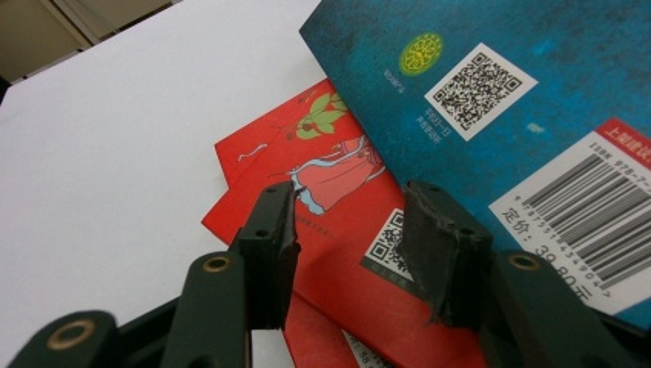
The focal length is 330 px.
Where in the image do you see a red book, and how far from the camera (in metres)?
(307, 190), 0.137 metres

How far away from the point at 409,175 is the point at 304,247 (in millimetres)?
46

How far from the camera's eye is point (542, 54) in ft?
0.323

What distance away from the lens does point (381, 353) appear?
95 millimetres

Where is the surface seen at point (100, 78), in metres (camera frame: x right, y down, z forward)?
(-0.230, -0.108, 0.338)

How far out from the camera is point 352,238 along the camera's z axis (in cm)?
11.8

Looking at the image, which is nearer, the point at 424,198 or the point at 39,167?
the point at 424,198

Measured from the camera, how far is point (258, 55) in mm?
277

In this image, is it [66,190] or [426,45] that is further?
[66,190]

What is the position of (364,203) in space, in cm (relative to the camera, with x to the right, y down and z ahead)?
(1.5, 0.7, 12.5)

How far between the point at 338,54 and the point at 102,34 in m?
1.614

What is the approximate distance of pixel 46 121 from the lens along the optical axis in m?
0.316

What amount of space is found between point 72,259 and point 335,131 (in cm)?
18.3

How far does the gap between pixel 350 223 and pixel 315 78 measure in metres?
0.147

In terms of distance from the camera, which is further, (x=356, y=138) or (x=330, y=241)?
(x=356, y=138)

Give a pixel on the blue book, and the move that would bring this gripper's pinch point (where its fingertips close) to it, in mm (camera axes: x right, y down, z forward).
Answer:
[499, 98], offset (41, -32, -18)

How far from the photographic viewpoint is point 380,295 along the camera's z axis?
104 mm

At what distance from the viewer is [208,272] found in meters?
0.062

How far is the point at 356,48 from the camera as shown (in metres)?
0.164
